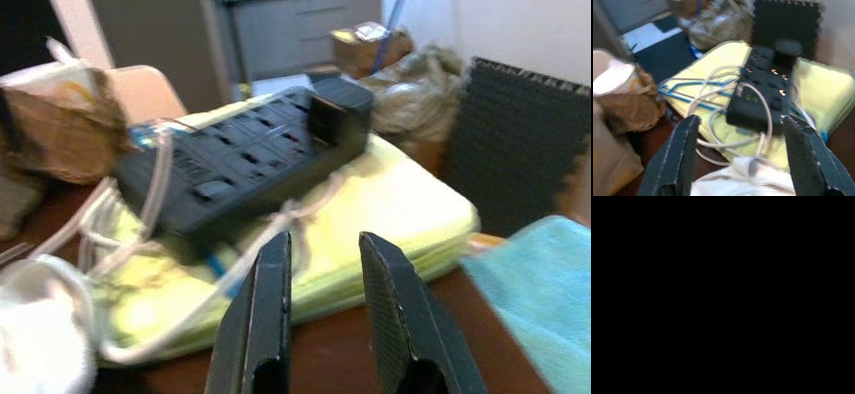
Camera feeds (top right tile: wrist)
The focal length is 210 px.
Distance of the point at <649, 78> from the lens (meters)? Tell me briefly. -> Relative to the camera, the point at <649, 78> sits at a depth of 0.434 m.
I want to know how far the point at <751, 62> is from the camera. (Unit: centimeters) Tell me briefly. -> Relative to the camera, the point at <751, 62> sits at a depth of 39.9 cm.
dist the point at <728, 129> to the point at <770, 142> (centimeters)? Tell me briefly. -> Straight-line distance, the point at <728, 129> to the point at <770, 142>: 7.4 cm.
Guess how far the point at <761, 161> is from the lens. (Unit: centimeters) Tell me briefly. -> The distance between the lens and the point at <761, 161> is 27.2 cm.
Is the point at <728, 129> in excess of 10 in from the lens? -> yes
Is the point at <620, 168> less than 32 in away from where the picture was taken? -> yes
